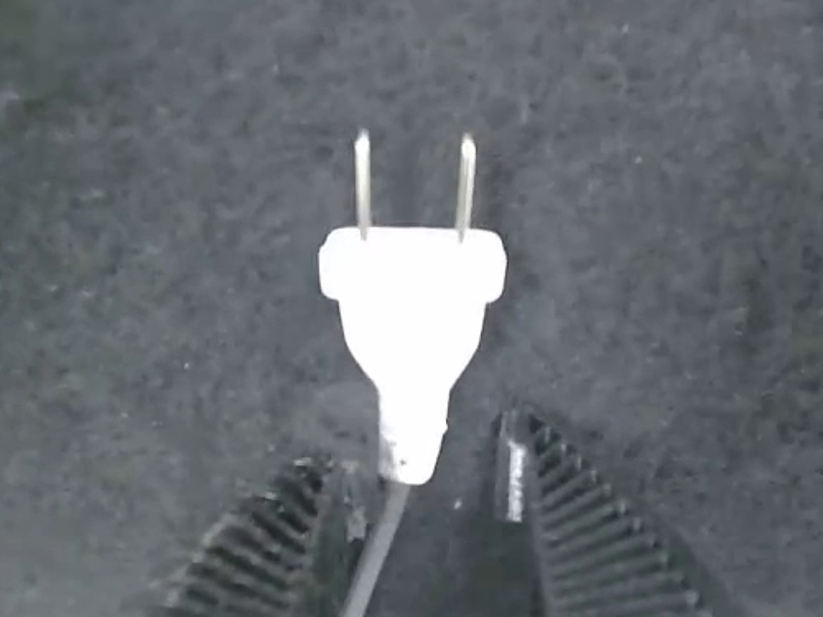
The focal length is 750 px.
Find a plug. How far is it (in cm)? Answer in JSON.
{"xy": [412, 311], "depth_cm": 10.7}
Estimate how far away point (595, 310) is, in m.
0.114
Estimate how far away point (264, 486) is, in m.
0.107
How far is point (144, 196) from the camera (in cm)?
10.4
